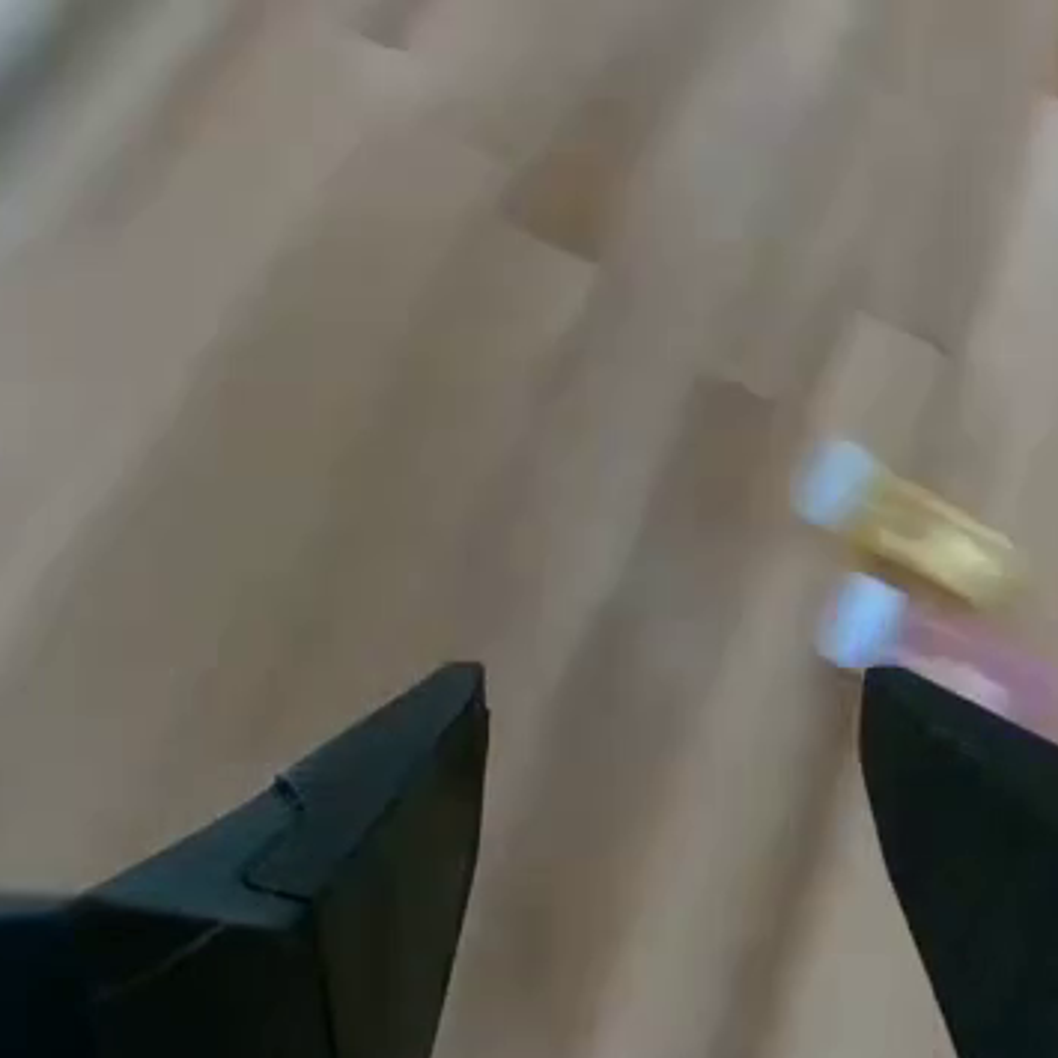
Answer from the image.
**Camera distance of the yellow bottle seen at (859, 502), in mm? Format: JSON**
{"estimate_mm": 308}

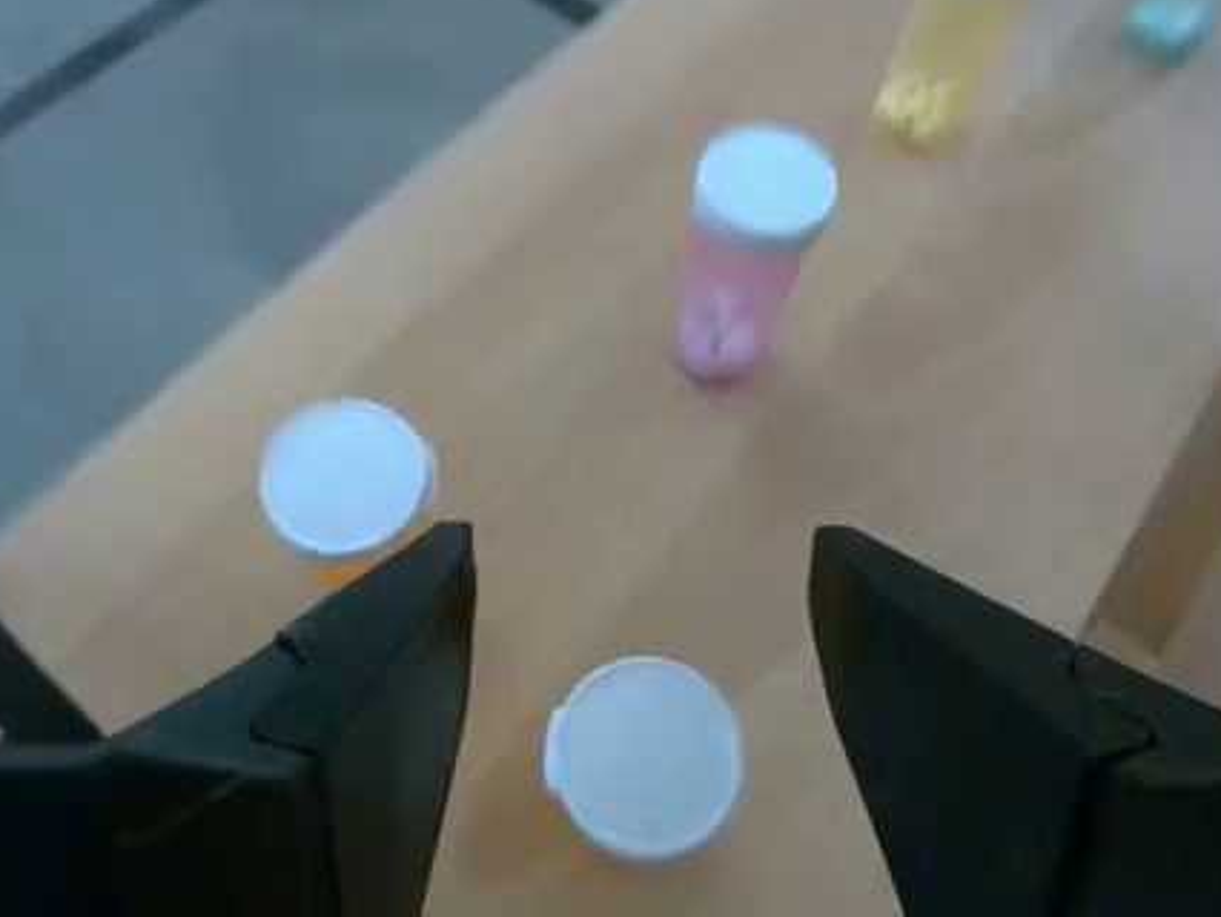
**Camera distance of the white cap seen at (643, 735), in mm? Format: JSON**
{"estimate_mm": 128}

